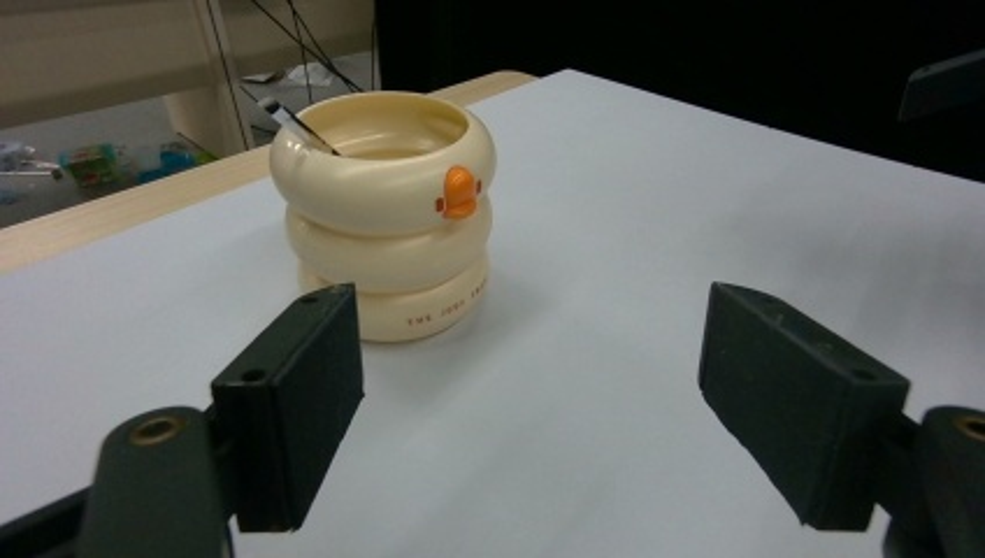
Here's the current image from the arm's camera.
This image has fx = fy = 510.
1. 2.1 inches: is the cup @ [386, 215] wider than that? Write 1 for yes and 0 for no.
1
